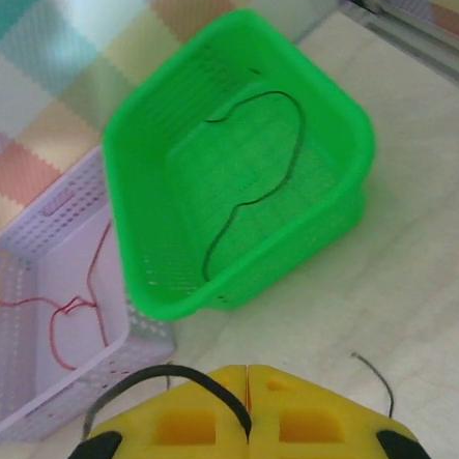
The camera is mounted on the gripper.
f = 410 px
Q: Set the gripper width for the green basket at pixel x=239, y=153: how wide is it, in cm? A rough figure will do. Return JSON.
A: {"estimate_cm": 26}
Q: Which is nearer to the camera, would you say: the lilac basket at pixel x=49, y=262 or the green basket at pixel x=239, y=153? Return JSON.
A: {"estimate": "green basket"}
